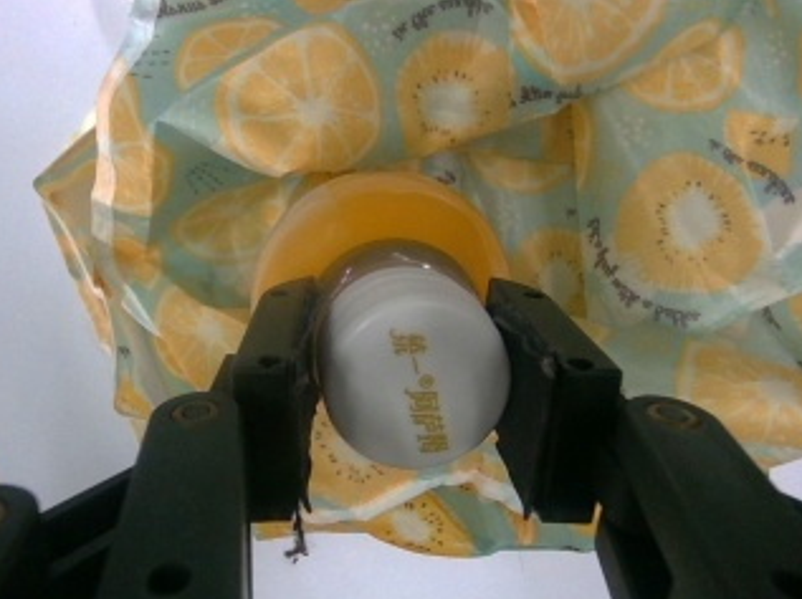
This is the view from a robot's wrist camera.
Estimate the white cap's real width, not how big it looks in the image. Use m. Return JSON.
Answer: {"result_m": 0.030}
For this image, determine the depth of the fruit-patterned cloth bag. Use m. Return JSON.
Answer: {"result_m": 0.186}
What's the range from the camera to the white cap? Use m. Return JSON.
Answer: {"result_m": 0.087}
